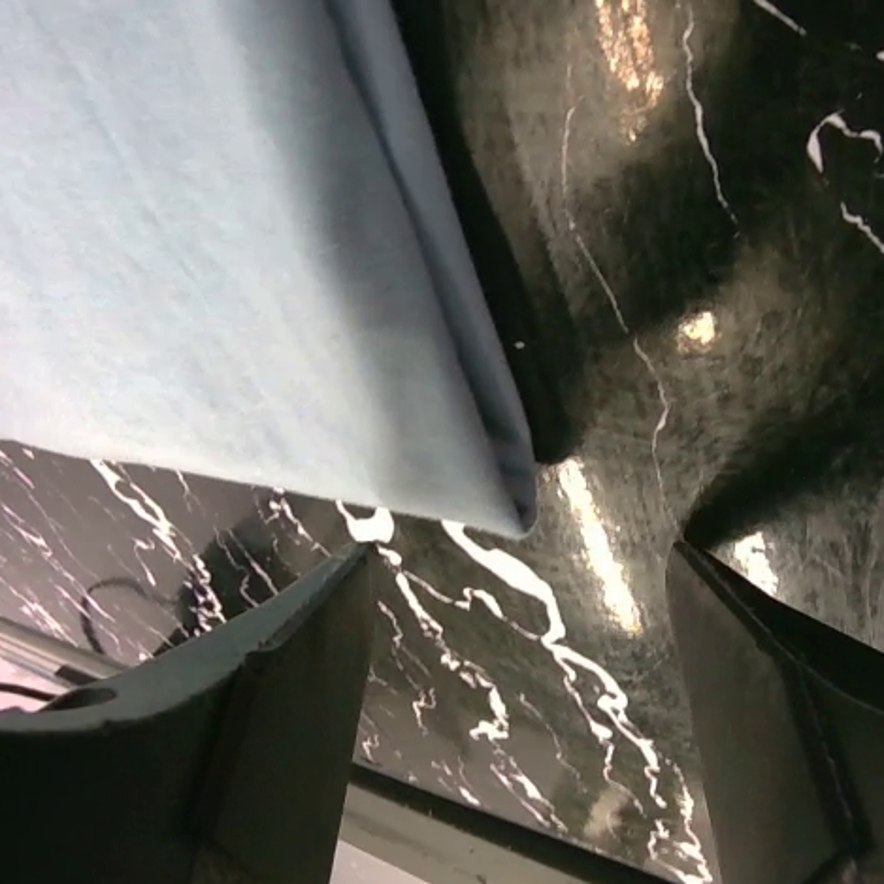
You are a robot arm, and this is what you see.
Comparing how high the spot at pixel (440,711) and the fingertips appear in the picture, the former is lower.
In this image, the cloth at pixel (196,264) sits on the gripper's left.
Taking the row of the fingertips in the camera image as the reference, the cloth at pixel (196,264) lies above it.
